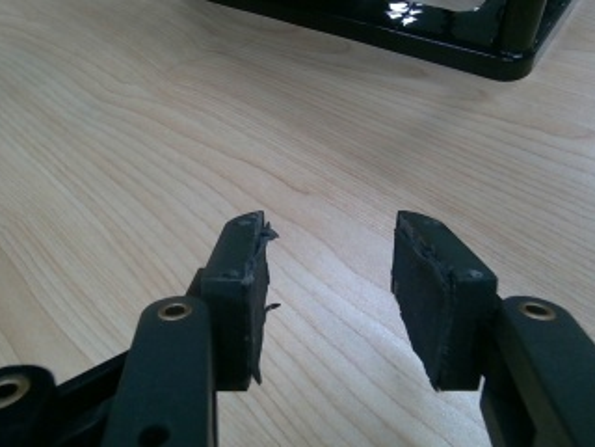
- Could you check which is nearer to the camera, point (123, 164) or point (255, 209)?
- Point (255, 209).
- Could you check which is nearer to the camera, point (376, 40) or point (289, 200)?
- Point (289, 200).
- Could you check which is nearer to the camera, point (86, 56) or point (549, 127)?
- Point (549, 127).
- What is the distance between the camera and point (350, 311)? Roughly is fine.
- About 16 centimetres.
- I need the actual distance from point (376, 40) to point (350, 311), not the on-screen one. Roughly is fine.
- About 16 centimetres.
